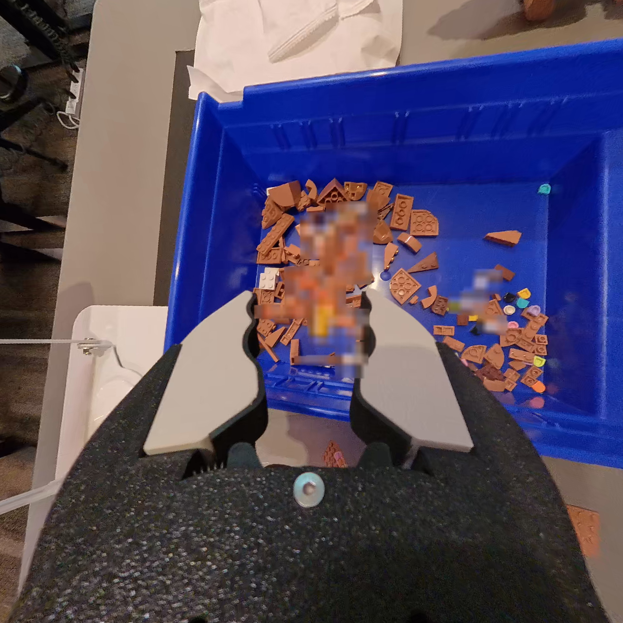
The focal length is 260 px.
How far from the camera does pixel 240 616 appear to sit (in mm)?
36

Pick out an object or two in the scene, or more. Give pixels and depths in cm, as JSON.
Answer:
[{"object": "blue bin", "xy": [337, 111], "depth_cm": 18.6}]

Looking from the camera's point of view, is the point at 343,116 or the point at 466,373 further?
the point at 343,116

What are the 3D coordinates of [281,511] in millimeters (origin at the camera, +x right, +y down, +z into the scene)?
(-5, 36, 47)

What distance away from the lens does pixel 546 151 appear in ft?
0.648

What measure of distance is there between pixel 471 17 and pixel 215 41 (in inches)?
10.22

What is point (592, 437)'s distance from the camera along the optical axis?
0.140 metres

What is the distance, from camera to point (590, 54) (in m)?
0.139

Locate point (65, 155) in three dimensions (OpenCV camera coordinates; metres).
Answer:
(-1.381, -0.876, 1.468)

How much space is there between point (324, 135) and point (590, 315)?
230 mm

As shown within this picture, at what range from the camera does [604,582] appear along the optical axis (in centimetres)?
19.5

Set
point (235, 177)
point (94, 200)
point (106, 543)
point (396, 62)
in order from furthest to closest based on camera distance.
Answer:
1. point (94, 200)
2. point (396, 62)
3. point (235, 177)
4. point (106, 543)

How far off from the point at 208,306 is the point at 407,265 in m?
0.178

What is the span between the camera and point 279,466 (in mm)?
248

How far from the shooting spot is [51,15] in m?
1.467

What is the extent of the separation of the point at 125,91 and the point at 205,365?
44.6 centimetres

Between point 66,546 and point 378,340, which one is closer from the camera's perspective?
point 66,546

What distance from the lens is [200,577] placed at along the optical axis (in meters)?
0.040
